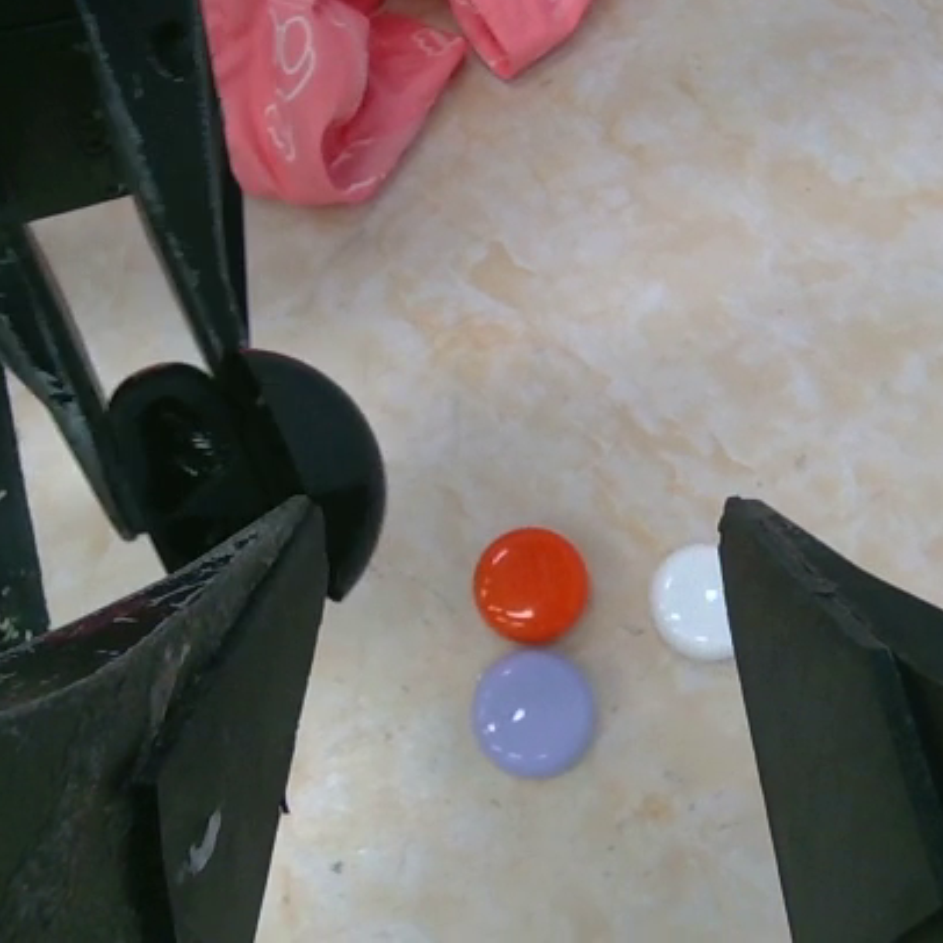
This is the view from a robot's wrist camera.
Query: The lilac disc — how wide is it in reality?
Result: 0.049 m
